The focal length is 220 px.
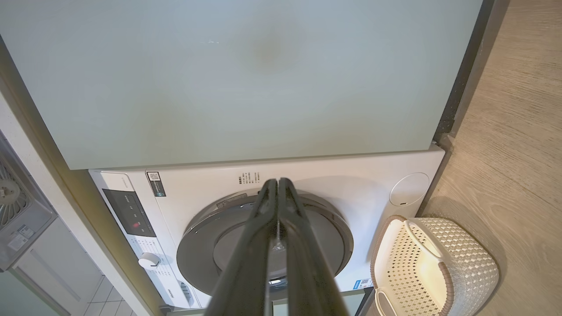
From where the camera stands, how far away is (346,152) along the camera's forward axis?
462mm

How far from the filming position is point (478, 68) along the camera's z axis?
43.7cm

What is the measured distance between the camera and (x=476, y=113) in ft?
1.483

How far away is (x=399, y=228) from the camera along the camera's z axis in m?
0.568

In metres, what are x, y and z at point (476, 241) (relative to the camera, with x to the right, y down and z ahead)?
(0.438, 0.185, 0.445)

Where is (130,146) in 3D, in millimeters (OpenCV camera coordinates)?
(-277, -21, 396)

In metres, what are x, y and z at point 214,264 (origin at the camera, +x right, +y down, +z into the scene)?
(-0.180, 0.307, 0.604)

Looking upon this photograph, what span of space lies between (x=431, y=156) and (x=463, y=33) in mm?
264

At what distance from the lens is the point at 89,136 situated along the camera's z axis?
37.7 centimetres

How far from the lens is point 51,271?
3.311 feet

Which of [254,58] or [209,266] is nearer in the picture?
[254,58]

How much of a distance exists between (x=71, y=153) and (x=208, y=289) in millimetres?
509

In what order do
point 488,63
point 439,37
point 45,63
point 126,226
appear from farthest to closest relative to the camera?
point 126,226, point 488,63, point 439,37, point 45,63

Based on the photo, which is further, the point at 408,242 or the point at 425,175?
the point at 408,242

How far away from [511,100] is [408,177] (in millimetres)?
249

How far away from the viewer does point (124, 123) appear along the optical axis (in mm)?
373

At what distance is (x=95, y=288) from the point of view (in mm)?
1274

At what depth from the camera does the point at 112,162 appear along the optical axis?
40.7cm

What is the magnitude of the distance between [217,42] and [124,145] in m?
0.256

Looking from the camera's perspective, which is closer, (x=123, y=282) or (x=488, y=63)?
(x=488, y=63)

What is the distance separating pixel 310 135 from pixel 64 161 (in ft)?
1.637

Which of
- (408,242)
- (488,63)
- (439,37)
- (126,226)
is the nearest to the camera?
(439,37)

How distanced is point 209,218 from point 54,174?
30.8cm
